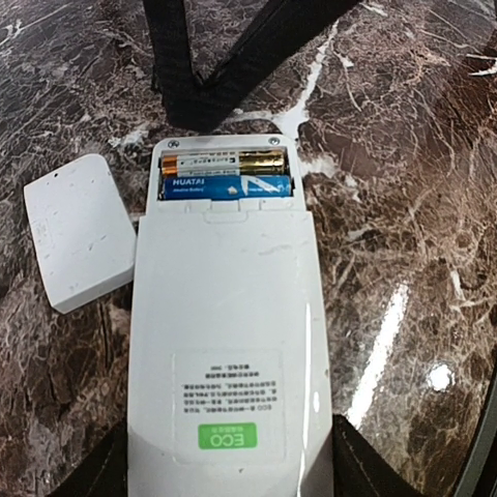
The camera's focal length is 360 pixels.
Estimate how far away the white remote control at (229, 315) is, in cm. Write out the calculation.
True size ≈ 5.4 cm
Edge pixels: (132, 315), (324, 315)
Apparent size = 324 - 132 = 192 px
Distance = focal length × true size / apparent size = 360 × 5.4 / 192 = 10.1 cm
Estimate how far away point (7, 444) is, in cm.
9.6
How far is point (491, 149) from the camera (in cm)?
13.5
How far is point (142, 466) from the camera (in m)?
0.078
